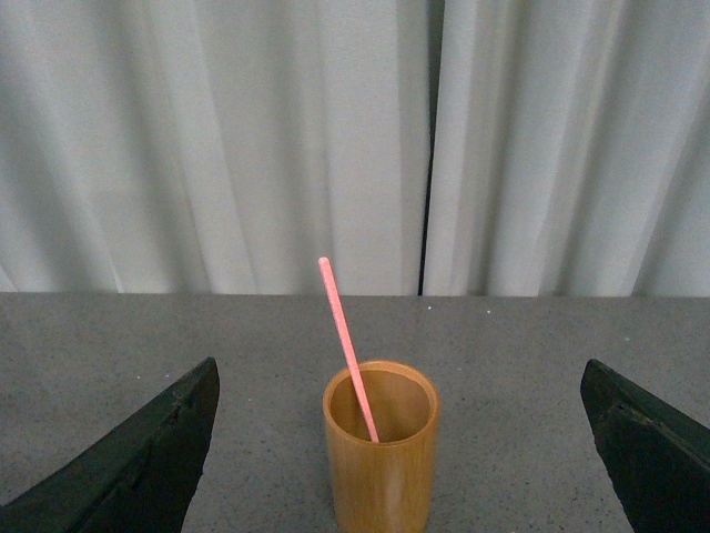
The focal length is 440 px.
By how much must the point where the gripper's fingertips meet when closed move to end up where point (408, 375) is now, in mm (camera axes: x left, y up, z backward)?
(-31, -54, -227)

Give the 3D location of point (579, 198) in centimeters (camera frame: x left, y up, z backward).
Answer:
(-31.5, 10.4, -61.9)

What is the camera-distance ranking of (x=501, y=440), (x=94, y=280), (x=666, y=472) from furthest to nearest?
(x=94, y=280) → (x=501, y=440) → (x=666, y=472)

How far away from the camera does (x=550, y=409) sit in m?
0.46

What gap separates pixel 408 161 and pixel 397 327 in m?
0.21

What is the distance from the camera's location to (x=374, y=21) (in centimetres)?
46.6

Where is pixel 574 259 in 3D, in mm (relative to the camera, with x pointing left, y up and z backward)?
(-332, 20, -670)

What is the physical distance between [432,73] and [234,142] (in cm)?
25.4

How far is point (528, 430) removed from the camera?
1.433 feet

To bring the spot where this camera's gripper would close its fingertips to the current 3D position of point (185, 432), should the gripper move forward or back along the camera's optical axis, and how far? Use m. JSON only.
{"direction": "back", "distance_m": 0.017}

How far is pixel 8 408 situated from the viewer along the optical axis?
48.0 cm

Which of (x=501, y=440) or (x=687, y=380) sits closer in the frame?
(x=501, y=440)

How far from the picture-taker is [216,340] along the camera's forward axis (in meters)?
0.57

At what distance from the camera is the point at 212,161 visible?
0.56 m

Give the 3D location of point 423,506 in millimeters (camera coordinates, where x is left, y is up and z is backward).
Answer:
(-50, -173, -324)

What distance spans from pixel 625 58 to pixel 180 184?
1.940ft

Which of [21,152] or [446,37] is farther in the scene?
[21,152]

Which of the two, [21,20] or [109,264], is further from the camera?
[109,264]

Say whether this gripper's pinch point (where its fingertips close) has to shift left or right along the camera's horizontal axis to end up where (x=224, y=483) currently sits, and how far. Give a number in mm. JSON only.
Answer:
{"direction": "left", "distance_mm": 126}

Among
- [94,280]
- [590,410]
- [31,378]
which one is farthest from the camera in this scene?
[94,280]

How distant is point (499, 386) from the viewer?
19.33 inches

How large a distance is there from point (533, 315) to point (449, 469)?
0.931 feet

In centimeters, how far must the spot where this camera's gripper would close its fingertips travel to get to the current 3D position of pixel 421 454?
21.2

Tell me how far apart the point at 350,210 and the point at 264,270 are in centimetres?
16.0

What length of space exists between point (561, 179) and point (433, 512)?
1.395 ft

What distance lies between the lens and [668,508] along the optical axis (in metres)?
0.07

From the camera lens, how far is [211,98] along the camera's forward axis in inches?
19.95
